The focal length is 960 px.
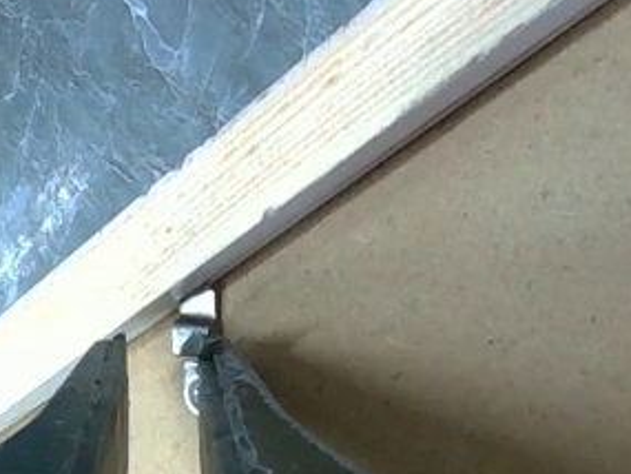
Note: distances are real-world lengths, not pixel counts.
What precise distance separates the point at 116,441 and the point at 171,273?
0.039 m

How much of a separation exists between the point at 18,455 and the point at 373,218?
0.063 meters

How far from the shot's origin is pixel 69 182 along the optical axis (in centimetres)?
18.5

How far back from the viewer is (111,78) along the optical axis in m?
0.177

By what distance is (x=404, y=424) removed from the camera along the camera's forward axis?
0.447ft

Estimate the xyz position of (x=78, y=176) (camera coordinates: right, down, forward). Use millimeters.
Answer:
(-47, -12, 183)

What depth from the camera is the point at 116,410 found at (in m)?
0.112

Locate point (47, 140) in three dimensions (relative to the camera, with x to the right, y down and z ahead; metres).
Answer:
(-0.054, -0.019, 0.188)

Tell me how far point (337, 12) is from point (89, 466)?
0.087m

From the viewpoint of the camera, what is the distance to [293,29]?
0.155 metres

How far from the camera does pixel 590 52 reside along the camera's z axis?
0.394 feet

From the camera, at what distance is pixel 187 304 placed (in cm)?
15.4

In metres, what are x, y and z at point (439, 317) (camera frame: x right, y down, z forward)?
(0.016, 0.011, 0.133)

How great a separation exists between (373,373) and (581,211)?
0.037 metres

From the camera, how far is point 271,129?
0.434 feet

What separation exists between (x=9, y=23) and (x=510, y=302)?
0.121m

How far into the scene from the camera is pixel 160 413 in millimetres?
161
